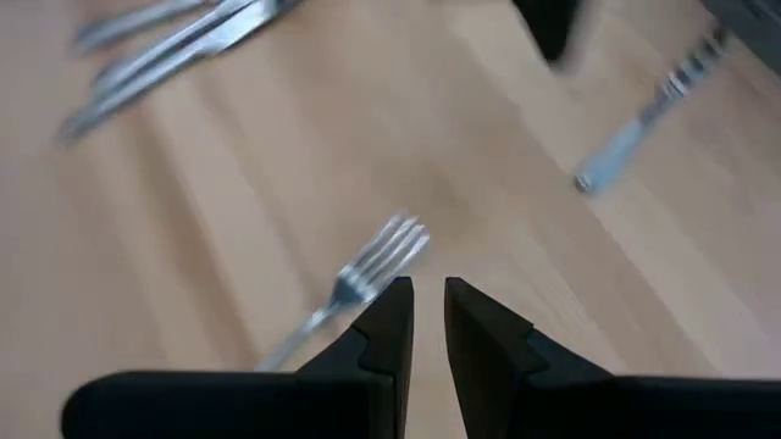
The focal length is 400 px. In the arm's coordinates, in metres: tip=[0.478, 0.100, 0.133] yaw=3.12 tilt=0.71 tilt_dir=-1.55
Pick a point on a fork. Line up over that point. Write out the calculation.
Fork: at (365, 274)
Going straight down, the gripper lands at: (416, 330)
Offset right in the picture ≈ -0.032 m
Offset up in the picture ≈ 0.033 m
Picture right, in the arm's axes = (cos(yaw), sin(yaw)) = (cos(3.12), sin(3.12)) = (-1.000, 0.022)
Picture up, in the arm's axes = (-sin(yaw), cos(yaw)) = (-0.022, -1.000)
Move = offset right × picture right + offset up × picture up = -0.032 × (-1.000, 0.022) + 0.033 × (-0.022, -1.000) = (0.031, -0.034) m
New position = tip + move = (0.478, 0.100) + (0.031, -0.034) = (0.509, 0.066) m
Length of the move = √(0.031² + (-0.034)²) = 0.046 m
Lined up before moving (within 0.02 m)? 0.046 ≥ 0.02, so no
